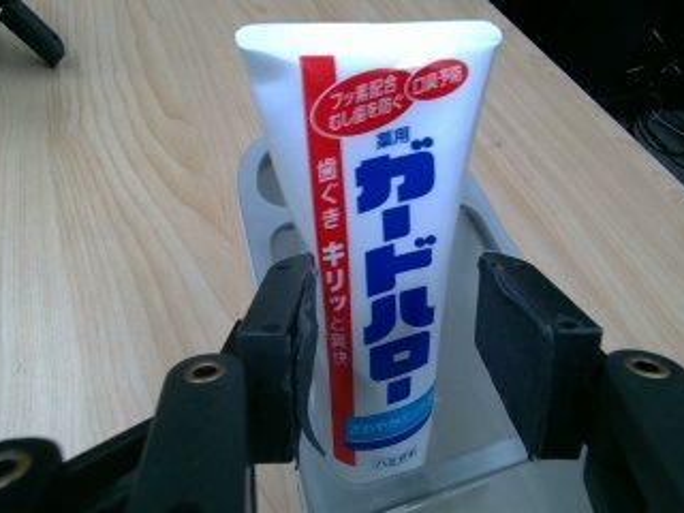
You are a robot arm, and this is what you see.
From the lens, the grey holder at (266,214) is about 5 in away.
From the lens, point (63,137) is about 12 in away.
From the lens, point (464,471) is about 4 in away.
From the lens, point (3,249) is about 10 in away.
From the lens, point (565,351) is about 3 in away.
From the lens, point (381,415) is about 5 in away.
